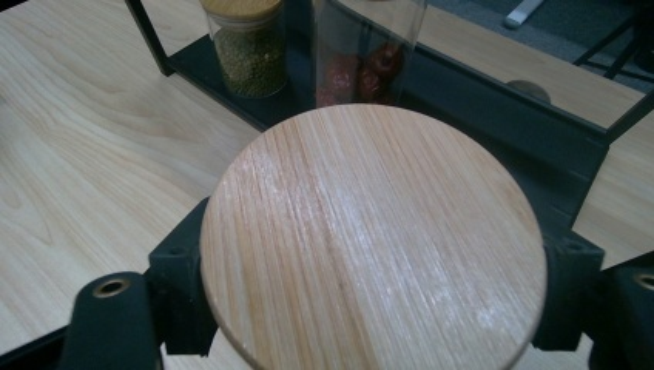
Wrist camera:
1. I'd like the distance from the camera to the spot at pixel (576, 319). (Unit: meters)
Depth: 0.071m.
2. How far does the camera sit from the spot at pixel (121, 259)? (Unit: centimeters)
About 25.9cm.
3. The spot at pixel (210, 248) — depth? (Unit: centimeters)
Looks like 6.8cm.
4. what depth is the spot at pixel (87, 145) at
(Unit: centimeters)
Estimated at 32.3cm.
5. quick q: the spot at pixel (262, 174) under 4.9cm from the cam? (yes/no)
No.
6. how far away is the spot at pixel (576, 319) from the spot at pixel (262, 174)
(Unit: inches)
About 3.0in, straight-line.
